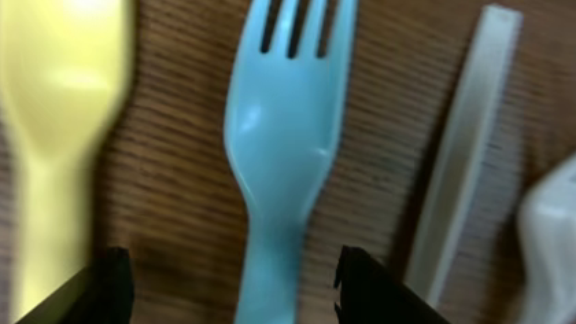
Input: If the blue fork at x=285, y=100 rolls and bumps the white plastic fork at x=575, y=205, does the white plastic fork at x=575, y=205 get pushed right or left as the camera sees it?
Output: right
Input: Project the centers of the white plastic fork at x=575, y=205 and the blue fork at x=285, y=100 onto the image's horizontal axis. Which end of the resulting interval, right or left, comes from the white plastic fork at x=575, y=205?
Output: right
